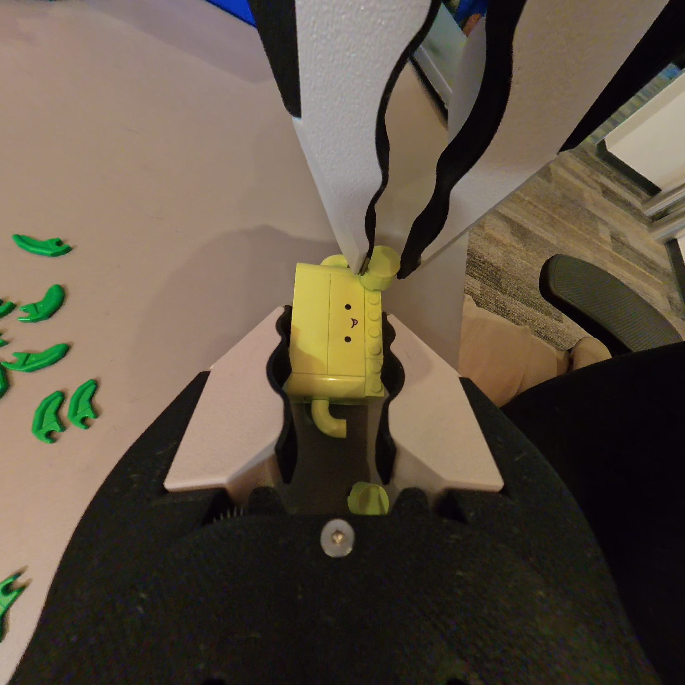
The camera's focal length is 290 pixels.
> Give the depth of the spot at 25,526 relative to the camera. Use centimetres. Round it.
10 cm
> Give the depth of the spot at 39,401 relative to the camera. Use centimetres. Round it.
11 cm
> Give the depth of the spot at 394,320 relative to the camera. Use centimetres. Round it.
12 cm
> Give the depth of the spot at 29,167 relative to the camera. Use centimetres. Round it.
14 cm
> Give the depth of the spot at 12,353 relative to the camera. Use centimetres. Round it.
11 cm
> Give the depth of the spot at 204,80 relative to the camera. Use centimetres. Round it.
19 cm
